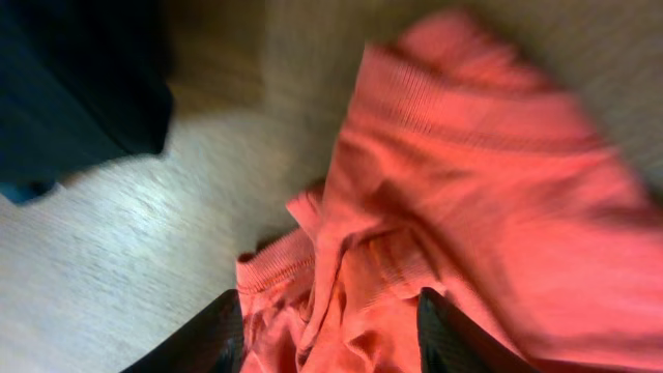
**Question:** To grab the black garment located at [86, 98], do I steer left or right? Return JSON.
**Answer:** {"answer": "left"}

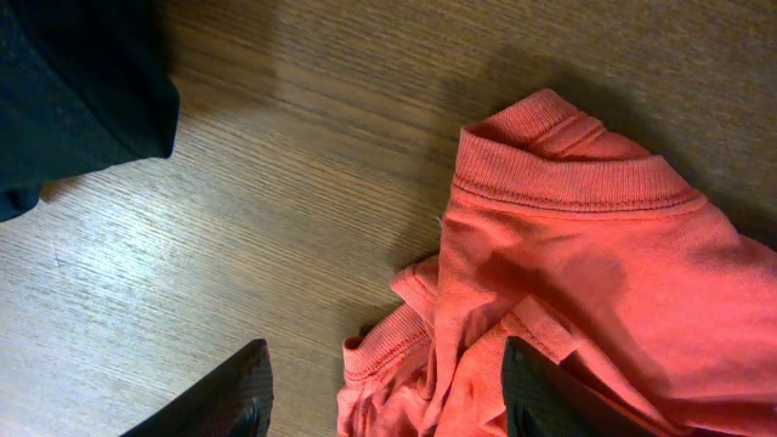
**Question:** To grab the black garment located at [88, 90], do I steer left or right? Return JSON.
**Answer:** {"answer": "left"}

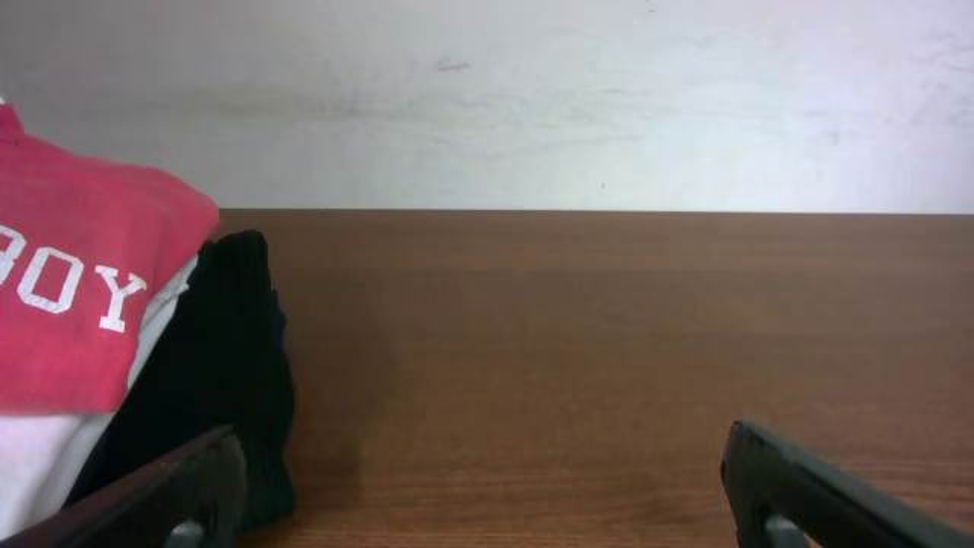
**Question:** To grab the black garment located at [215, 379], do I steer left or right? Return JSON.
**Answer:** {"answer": "left"}

